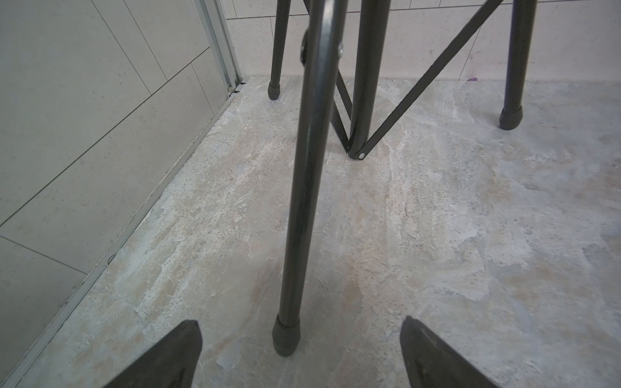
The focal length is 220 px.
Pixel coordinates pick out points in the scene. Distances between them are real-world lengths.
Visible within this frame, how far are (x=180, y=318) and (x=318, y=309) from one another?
0.105 meters

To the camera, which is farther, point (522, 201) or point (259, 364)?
point (522, 201)

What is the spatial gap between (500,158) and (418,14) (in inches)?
8.55

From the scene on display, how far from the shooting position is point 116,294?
0.181 m

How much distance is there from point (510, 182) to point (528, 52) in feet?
0.333

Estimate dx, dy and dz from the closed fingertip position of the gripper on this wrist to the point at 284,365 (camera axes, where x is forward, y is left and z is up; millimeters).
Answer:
(45, 11, -47)

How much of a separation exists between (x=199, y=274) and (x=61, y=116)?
0.200 meters

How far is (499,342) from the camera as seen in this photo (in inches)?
5.33

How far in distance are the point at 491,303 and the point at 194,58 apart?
46.4 cm

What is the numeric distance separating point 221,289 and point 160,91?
28.1cm

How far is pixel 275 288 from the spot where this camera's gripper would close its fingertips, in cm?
7.8

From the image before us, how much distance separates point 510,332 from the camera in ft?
0.452

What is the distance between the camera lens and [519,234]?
173mm

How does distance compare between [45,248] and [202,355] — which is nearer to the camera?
[202,355]

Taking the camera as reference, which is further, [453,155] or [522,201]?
[453,155]

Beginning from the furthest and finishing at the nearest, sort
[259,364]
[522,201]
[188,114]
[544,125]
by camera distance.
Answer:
[188,114] > [544,125] > [522,201] > [259,364]

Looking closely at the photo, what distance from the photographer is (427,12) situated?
0.957 feet

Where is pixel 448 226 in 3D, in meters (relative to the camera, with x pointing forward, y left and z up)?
(0.183, -0.124, -0.018)

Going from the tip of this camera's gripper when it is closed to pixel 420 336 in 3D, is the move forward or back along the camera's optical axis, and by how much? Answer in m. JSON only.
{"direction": "back", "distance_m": 0.018}

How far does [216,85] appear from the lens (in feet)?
1.318

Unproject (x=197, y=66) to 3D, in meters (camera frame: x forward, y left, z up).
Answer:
(0.358, 0.173, 0.214)

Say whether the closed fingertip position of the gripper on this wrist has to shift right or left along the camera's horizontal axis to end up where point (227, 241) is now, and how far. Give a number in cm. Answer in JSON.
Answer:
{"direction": "left", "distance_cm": 6.9}

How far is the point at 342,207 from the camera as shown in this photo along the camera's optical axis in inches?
8.11

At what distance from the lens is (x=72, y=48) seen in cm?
21.0

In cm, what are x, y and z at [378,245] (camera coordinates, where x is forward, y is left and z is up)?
(18.0, -6.3, -3.3)

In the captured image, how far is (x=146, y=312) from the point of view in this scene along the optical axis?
0.170 metres

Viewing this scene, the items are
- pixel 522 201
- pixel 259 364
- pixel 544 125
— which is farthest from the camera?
pixel 544 125
